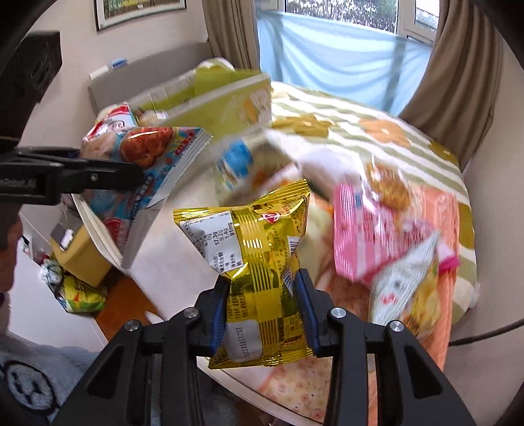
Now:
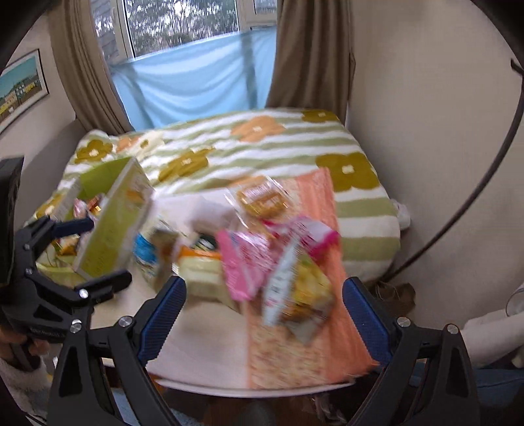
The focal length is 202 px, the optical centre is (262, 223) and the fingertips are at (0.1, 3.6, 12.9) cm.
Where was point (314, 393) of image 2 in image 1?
out of view
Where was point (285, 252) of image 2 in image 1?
[416, 247]
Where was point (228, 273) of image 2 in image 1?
[338, 233]
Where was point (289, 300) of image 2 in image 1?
[406, 309]
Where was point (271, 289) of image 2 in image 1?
[394, 281]
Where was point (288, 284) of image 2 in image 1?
[412, 287]
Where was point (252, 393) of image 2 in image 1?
[253, 398]
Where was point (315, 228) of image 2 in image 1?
[440, 244]
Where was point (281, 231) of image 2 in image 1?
[403, 226]
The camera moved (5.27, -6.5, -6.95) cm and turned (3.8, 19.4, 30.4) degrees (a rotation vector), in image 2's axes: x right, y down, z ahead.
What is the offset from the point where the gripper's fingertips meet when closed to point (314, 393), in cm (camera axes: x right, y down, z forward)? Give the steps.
In image 1: out of view, so can't triangulate
Estimated depth ≈ 18.2 cm
Right of the camera ≈ 6.7 cm
Down from the camera ≈ 21.7 cm
Offset = (right, down, depth) − fingertips = (6.7, 21.7, 18.2) − (0.1, 3.6, 12.9) = (6.6, 18.1, 5.3) cm
Would closing now pinch that exact spot? no
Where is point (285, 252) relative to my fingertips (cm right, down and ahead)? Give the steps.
In image 1: (416, 247)
Lens distortion: too large to triangulate
Estimated depth ≈ 24.3 cm
Right of the camera = (x − centre x) × depth ÷ focal length = (285 − 262) × 24.3 ÷ 202 = 2.8 cm
Down from the camera = (y − centre y) × depth ÷ focal length = (252 − 223) × 24.3 ÷ 202 = 3.5 cm
Offset = (right, down, depth) − fingertips = (2.8, 3.5, 24.3) − (0.1, 3.6, 12.9) = (2.7, -0.1, 11.4) cm
Would closing now pinch that exact spot? no
